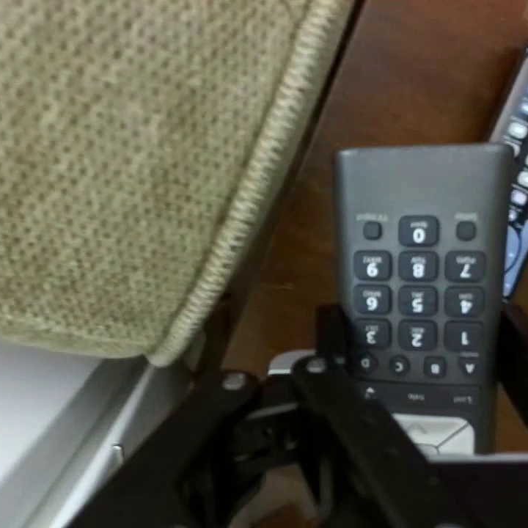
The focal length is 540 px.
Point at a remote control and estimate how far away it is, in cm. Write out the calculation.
Location: (422, 195)
Opposite edges: (341, 299), (501, 299)
Size in the image = 501 - 341 = 160 px
Real size ~ 4.6 cm
Depth = focal length * real size / size in the image = 540 * 4.6 / 160 = 15.5 cm
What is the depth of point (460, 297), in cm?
15.3
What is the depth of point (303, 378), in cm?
12.1
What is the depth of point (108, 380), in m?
0.233
